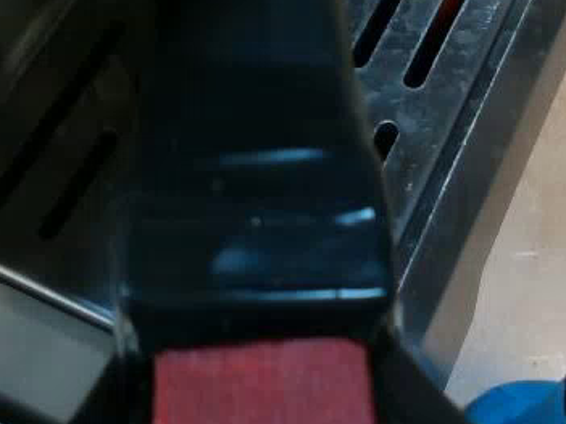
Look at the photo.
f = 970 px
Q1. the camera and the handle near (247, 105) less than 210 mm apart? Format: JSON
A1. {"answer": true}

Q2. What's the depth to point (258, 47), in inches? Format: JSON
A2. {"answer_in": 4.0}

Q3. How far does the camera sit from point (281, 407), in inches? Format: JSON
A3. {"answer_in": 3.4}

